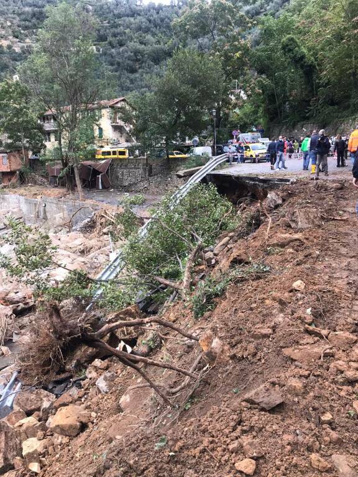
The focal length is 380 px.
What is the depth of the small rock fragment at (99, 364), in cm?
664.5
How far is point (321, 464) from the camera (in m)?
2.521
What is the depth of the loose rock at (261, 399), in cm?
318.6
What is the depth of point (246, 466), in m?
2.660
